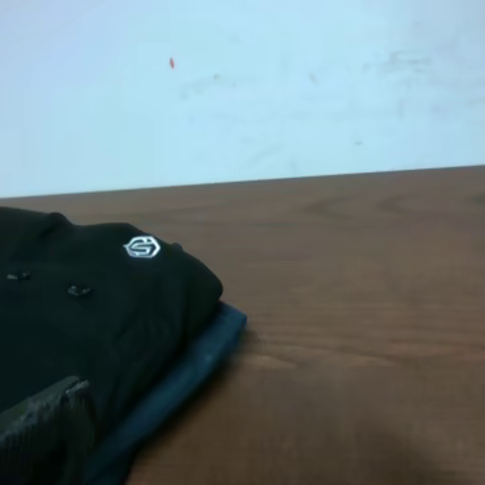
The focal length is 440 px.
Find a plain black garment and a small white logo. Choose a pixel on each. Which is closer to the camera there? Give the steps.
Plain black garment: pixel (45, 309), depth ~ 22.9 cm
Small white logo: pixel (143, 247), depth ~ 28.0 cm
Comparison: 22.9 < 28.0
Closer to the camera: plain black garment
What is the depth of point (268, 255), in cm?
44.9
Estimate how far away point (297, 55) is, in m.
0.528
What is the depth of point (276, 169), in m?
0.604
